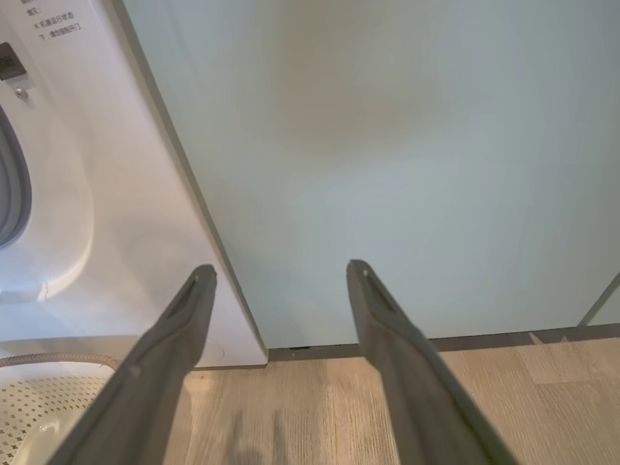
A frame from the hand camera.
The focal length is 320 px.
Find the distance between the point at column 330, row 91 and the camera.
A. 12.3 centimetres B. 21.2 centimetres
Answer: B
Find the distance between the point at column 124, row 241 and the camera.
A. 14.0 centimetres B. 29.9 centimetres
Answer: B
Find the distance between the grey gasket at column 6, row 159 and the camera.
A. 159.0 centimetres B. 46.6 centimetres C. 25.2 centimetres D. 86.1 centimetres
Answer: C
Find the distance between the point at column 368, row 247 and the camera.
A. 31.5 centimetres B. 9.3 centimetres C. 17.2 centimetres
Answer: A
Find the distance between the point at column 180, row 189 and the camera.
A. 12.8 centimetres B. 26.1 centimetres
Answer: B
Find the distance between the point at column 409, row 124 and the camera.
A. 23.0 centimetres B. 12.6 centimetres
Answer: A
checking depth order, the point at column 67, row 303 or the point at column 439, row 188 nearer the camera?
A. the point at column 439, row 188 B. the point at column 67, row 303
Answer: A
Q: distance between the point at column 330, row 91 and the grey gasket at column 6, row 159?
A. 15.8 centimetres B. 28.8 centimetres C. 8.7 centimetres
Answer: B
